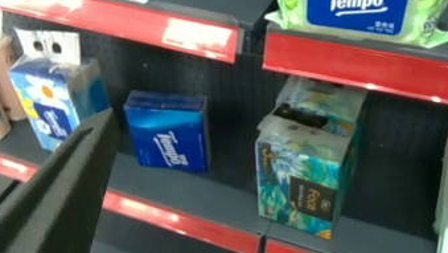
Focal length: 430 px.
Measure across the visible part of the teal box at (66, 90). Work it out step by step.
True size ≈ 16.5 cm
Opposite edges: (25, 109), (100, 75)
Apparent size = √((100 - 25)² + (109 - 75)²) = 82 px
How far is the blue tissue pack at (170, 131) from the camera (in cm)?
80.6
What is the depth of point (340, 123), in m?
0.661
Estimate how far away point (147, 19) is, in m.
0.506
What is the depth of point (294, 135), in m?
0.635
